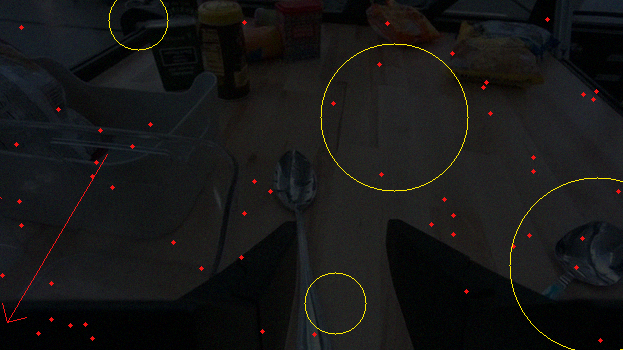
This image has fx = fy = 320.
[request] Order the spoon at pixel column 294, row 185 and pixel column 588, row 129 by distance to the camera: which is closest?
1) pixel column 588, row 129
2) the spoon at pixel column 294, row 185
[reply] 2) the spoon at pixel column 294, row 185
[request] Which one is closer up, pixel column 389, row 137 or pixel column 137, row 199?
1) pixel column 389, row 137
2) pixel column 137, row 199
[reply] 2) pixel column 137, row 199
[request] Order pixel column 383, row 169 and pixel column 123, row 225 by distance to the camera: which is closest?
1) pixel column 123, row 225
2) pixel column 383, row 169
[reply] 1) pixel column 123, row 225
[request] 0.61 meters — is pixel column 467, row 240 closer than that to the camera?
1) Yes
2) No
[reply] 1) Yes
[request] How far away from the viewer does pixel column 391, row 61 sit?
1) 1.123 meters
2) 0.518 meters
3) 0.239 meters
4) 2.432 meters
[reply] 2) 0.518 meters
